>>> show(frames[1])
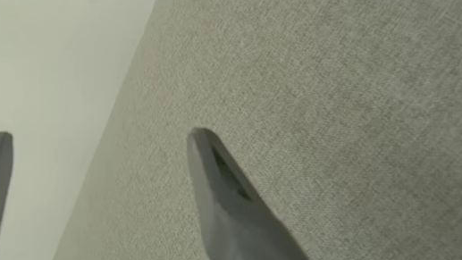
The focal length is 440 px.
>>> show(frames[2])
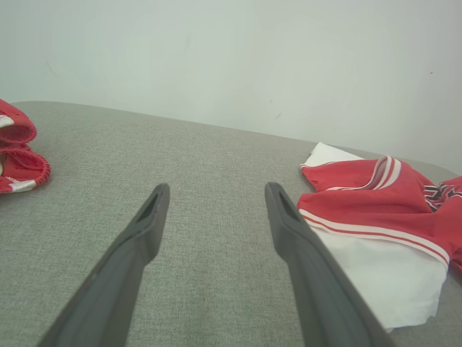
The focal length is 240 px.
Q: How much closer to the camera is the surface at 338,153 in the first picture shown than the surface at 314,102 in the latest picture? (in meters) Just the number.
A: 0.494
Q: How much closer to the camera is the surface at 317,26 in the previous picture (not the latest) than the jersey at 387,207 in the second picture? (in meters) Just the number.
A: 0.054
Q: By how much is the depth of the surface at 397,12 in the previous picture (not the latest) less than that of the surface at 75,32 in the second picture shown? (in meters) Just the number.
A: 0.347
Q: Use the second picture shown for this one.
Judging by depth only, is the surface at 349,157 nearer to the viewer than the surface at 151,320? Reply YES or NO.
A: NO
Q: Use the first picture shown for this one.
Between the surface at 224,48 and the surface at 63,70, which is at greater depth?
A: surface at 63,70
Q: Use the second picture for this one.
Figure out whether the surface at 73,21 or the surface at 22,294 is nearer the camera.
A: surface at 22,294
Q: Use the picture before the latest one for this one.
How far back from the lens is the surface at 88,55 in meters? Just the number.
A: 0.620
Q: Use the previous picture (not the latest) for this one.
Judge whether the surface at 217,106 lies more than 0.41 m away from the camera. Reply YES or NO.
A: NO
